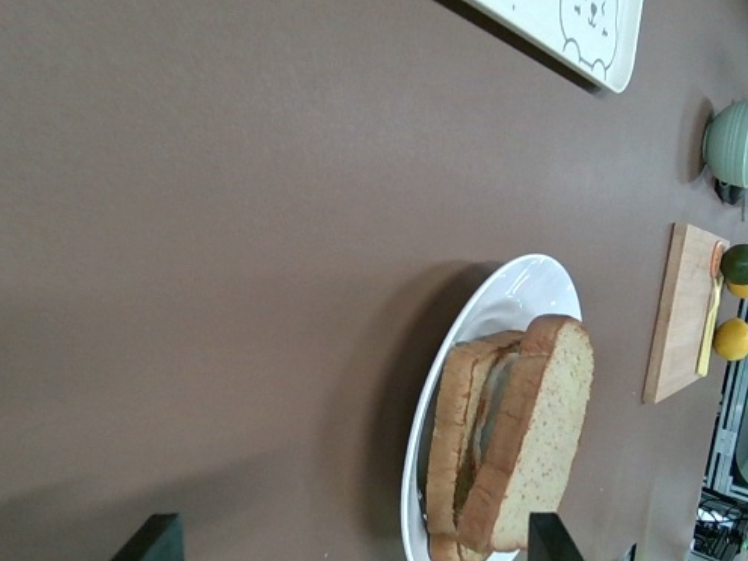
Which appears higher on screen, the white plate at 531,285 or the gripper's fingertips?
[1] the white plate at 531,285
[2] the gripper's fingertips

1

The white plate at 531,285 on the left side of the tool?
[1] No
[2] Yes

1

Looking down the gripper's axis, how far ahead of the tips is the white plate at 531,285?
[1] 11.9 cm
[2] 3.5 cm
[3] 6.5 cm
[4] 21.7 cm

4

